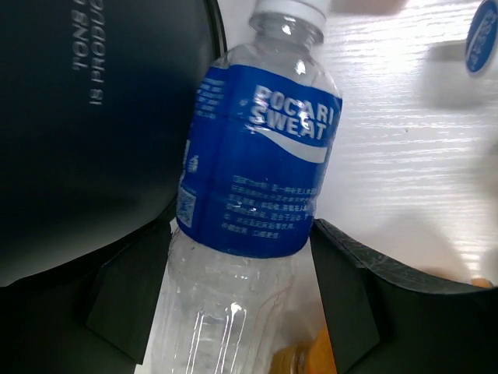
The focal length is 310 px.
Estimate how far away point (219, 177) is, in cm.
11.0
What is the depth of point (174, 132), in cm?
13.4
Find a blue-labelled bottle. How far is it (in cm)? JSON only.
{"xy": [268, 104], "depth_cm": 10.5}
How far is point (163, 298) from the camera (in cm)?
20.2
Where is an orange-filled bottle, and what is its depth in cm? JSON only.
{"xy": [312, 358], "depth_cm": 14.6}
